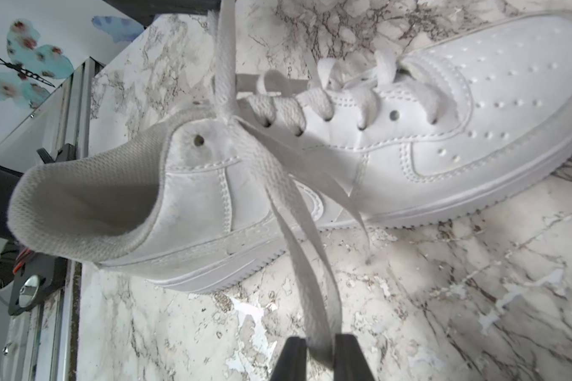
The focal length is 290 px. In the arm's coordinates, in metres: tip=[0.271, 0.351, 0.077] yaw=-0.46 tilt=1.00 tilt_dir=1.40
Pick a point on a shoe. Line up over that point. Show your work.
Shoe: at (430, 136)
Going straight down, the gripper lands at: (314, 354)
Offset right in the image ~ 0.048 m
Offset up in the image ~ 0.074 m
Image right, in the arm's axes = (cos(yaw), sin(yaw)) = (cos(-0.46), sin(-0.46)) = (0.896, -0.444)
Image up, in the arm's axes = (-sin(yaw), cos(yaw)) = (0.444, 0.896)
Move = offset right * image right + offset up * image up = 0.048 * (0.896, -0.444) + 0.074 * (0.444, 0.896) = (0.076, 0.045) m
Goal = tip + move = (0.271, 0.351) + (0.076, 0.045) = (0.347, 0.396) m
Distance to move = sqrt(0.076**2 + 0.045**2) = 0.088 m
Already lined up (within 0.02 m)? 0.088 >= 0.02, so no
